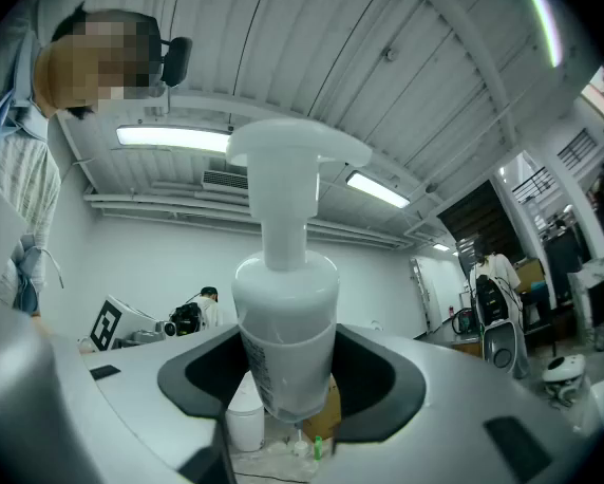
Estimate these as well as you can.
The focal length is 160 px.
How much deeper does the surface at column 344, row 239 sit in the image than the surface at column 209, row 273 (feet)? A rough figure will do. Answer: 4 feet.
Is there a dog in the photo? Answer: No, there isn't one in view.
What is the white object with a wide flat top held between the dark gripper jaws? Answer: It is a pump bottle.
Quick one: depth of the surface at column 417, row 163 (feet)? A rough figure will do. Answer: 6 feet.
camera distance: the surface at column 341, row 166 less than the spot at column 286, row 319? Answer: No.
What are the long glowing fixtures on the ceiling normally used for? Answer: They are used to light the room.
